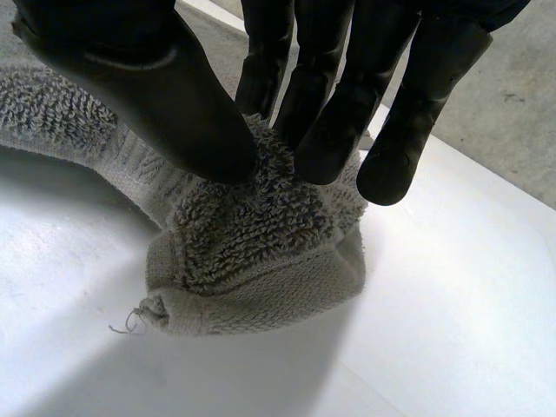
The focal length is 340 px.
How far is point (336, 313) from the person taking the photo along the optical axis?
0.539 ft

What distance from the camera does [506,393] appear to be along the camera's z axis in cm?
17.0

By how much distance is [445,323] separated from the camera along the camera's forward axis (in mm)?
190

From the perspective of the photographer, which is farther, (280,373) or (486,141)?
(486,141)

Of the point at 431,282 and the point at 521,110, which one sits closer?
the point at 431,282

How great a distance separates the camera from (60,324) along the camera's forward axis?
4.44 inches

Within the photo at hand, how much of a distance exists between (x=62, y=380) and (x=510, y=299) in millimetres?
267

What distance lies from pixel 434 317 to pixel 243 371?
120mm

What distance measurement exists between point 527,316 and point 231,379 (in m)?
0.218

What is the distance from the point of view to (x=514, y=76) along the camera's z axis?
51.6 cm

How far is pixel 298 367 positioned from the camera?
13.5cm

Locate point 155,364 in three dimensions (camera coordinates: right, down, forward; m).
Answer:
(-0.040, 0.053, 0.114)

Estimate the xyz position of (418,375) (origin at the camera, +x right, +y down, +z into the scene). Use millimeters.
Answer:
(66, 78, 155)

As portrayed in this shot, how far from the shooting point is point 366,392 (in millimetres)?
138

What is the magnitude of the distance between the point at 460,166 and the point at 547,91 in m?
0.176

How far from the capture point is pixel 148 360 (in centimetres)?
11.4

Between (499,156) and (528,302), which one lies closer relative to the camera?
(528,302)

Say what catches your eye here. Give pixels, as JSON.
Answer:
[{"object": "short loose thread", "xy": [130, 323]}]
